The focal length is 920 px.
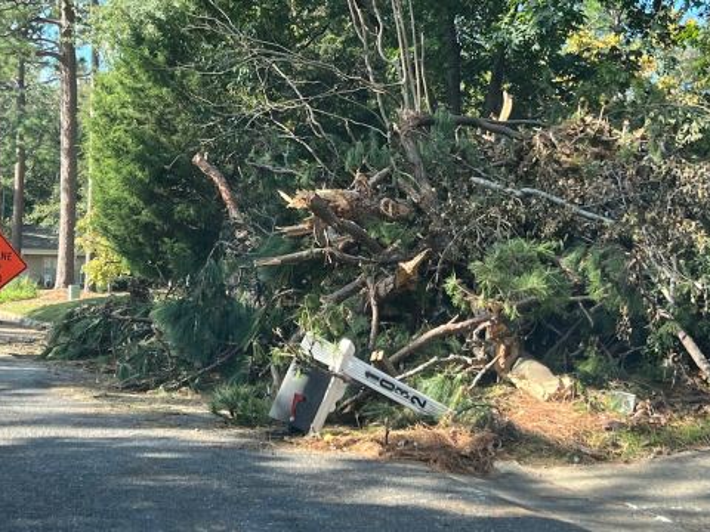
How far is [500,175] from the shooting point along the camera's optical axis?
414 inches

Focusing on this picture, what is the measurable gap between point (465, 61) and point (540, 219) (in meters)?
6.95

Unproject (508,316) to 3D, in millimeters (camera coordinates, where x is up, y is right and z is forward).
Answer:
(-514, 1543, 9286)

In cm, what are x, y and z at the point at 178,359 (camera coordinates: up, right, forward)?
(-114, -214, 1122)

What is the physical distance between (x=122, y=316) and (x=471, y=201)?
5.67 metres

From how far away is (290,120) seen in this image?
46.8 feet

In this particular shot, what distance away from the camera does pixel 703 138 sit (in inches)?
423

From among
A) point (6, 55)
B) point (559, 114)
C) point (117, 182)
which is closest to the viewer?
point (559, 114)

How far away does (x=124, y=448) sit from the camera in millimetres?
7603

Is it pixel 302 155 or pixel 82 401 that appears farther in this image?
pixel 302 155

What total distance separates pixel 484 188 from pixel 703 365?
9.76ft

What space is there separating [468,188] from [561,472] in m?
3.73

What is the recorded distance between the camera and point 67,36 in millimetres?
30735

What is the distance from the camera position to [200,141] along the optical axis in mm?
14587

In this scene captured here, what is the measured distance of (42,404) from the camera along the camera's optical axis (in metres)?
9.75

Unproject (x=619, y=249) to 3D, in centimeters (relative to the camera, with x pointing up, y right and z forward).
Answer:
(17, 267, 929)

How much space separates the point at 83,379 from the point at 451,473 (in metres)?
6.32

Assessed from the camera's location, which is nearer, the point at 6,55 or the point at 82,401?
the point at 82,401

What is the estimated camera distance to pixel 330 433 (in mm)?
8543

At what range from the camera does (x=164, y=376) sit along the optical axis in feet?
36.7

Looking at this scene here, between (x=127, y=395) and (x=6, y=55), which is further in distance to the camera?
(x=6, y=55)

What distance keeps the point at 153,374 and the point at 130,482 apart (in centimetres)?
485

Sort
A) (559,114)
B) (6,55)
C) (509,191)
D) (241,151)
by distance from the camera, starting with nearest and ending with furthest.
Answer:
(509,191)
(559,114)
(241,151)
(6,55)
